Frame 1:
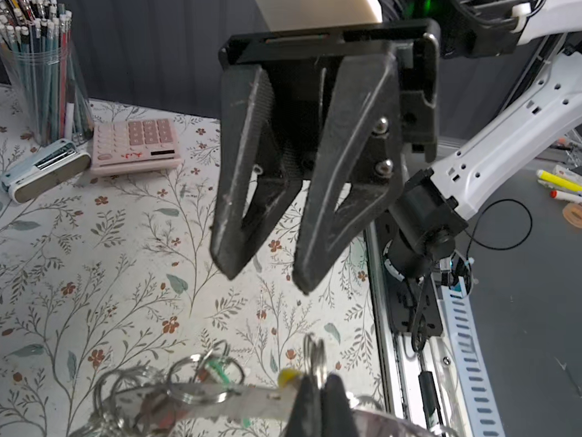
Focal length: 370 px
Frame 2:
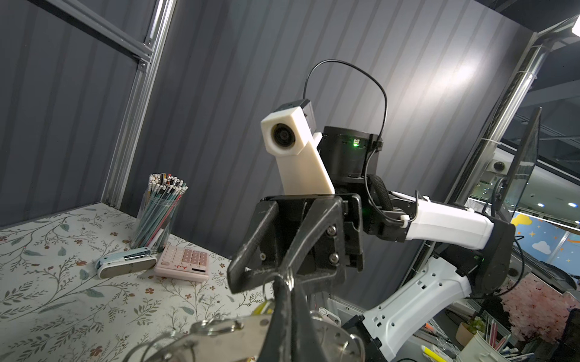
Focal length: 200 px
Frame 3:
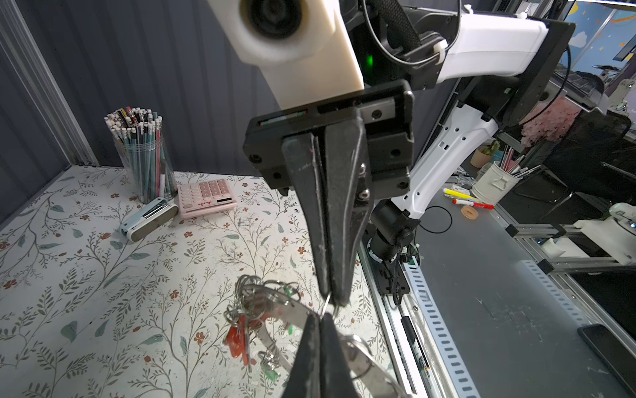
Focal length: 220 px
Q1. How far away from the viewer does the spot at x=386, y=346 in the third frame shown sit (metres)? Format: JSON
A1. {"answer_m": 0.399}

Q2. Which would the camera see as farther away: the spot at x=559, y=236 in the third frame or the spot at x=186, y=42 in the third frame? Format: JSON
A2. {"answer": "spot at x=559, y=236 in the third frame"}

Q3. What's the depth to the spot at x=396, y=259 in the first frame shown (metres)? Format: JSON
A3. {"answer_m": 0.503}

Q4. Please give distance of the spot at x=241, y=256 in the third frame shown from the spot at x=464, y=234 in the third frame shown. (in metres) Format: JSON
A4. {"answer_m": 0.615}

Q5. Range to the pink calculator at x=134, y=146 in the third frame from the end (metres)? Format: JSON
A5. {"answer_m": 0.584}

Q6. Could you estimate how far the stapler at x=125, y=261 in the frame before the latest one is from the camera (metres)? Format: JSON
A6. {"answer_m": 0.446}

